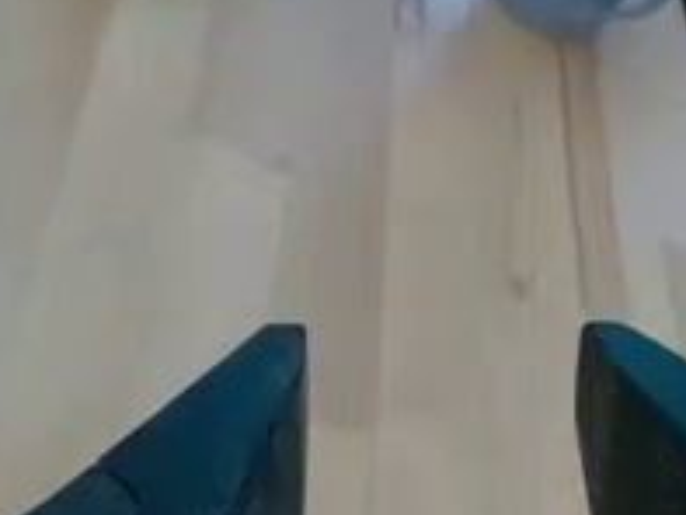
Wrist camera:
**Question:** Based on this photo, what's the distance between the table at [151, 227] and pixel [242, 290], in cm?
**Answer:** 4.7 centimeters

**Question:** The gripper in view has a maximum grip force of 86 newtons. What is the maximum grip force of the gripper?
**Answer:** 86 newtons

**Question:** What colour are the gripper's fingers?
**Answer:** The gripper's fingers are dark blue-teal.

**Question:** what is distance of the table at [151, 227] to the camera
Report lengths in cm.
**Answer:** 47.3 centimeters

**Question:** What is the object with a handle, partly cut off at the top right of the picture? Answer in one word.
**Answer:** Mug

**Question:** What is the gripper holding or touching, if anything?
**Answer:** The gripper isn't holding anything; the space between its fingers is empty.

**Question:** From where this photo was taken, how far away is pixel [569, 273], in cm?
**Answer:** 53.3 centimeters

